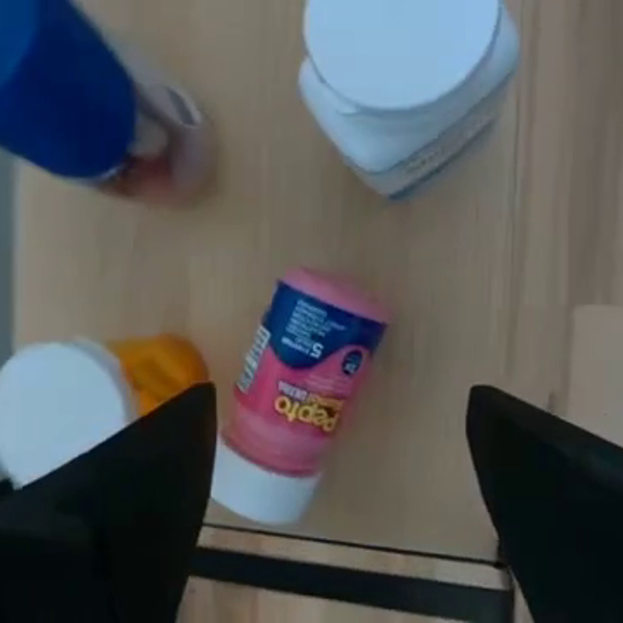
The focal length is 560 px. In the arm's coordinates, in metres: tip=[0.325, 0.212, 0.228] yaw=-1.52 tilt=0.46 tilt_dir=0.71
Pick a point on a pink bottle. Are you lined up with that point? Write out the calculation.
Pink bottle: at (296, 397)
Going straight down, the gripper lands at: (409, 373)
Error right in the picture ≈ -0.028 m
Error up in the picture ≈ -0.004 m
Picture right, in the arm's axes = (cos(yaw), sin(yaw)) = (cos(-1.52), sin(-1.52)) = (0.051, -0.999)
Picture up, in the arm's axes = (-sin(yaw), cos(yaw)) = (0.999, 0.051)
Move = error right × picture right + error up × picture up = -0.028 × (0.051, -0.999) + (-0.004) × (0.999, 0.051) = (-0.005, 0.028) m
Goal = tip + move = (0.325, 0.212) + (-0.005, 0.028) = (0.320, 0.240) m
Length of the move = √((-0.005)² + 0.028²) = 0.028 m
Lined up (within 0.02 m)? 0.028 ≥ 0.02, so no
